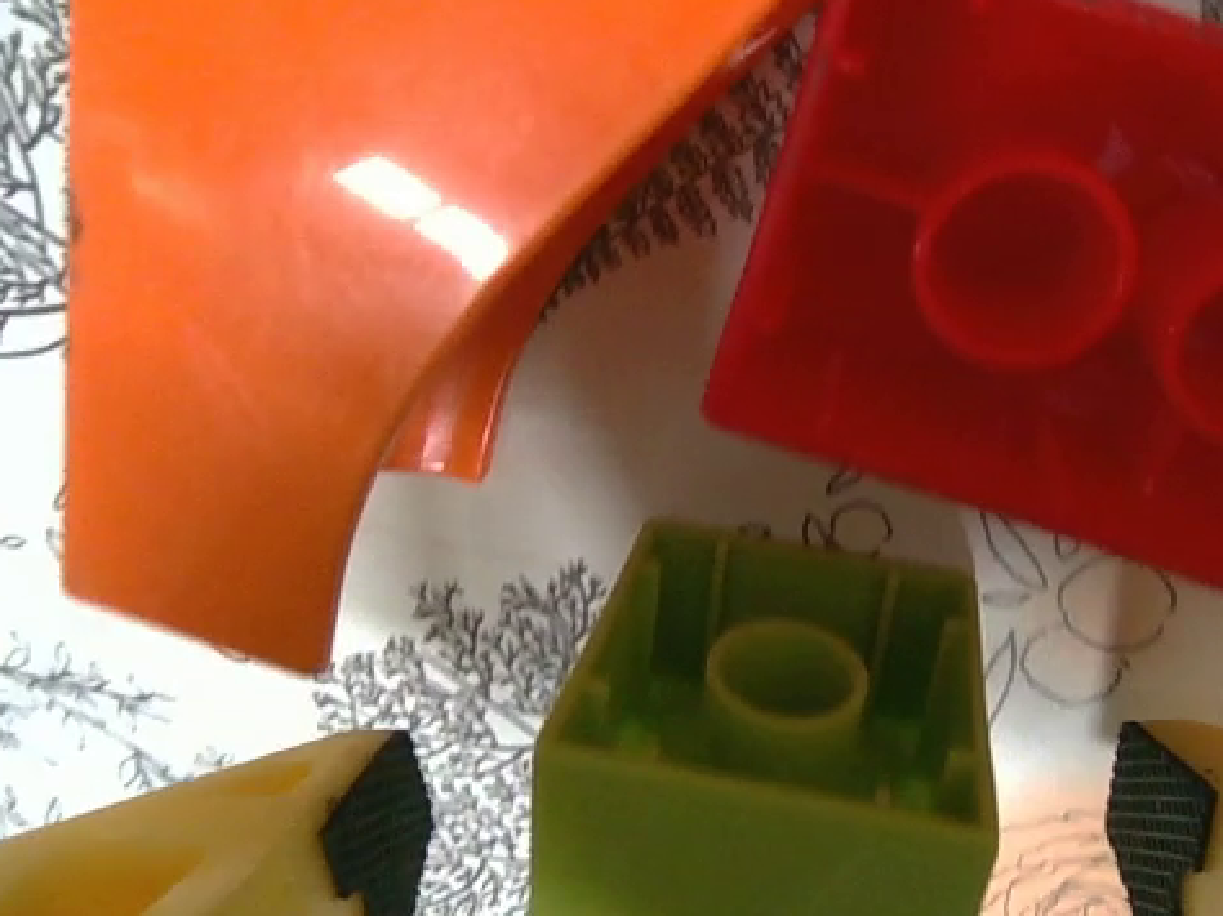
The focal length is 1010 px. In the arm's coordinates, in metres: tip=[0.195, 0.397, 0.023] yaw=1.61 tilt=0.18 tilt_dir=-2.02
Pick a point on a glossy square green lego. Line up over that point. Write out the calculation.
Glossy square green lego: at (765, 808)
Spot straight below the gripper: (771, 772)
Gap right in the image ~ 0.003 m
Gap up in the image ~ 0.016 m, after correcting for the viewing angle (in raw pixels, the point is below the landing spot)
Image right, in the arm's axes = (cos(yaw), sin(yaw)) = (cos(1.61), sin(1.61)) = (-0.039, 0.999)
Image up, in the arm's axes = (-sin(yaw), cos(yaw)) = (-0.999, -0.039)
Move = gap right * image right + gap up * image up = 0.003 * (-0.039, 0.999) + 0.016 * (-0.999, -0.039) = (-0.016, 0.002) m
Target = tip + move = (0.195, 0.397) + (-0.016, 0.002) = (0.179, 0.399) m
Distance to move = sqrt((-0.016)**2 + 0.002**2) = 0.016 m
Lined up to begin with (within 0.02 m)? 0.016 < 0.02, so yes
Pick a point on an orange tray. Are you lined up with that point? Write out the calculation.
Orange tray: at (398, 16)
Spot straight below the gripper: (771, 772)
Gap right in the image ~ -0.014 m
Gap up in the image ~ 0.066 m
Image right, in the arm's axes = (cos(yaw), sin(yaw)) = (cos(1.61), sin(1.61)) = (-0.039, 0.999)
Image up, in the arm's axes = (-sin(yaw), cos(yaw)) = (-0.999, -0.039)
Move = gap right * image right + gap up * image up = -0.014 * (-0.039, 0.999) + 0.066 * (-0.999, -0.039) = (-0.065, -0.017) m
Target = tip + move = (0.195, 0.397) + (-0.065, -0.017) = (0.130, 0.380) m
Distance to move = sqrt((-0.065)**2 + (-0.017)**2) = 0.067 m
Lined up (within 0.02 m)? 0.067 >= 0.02, so no
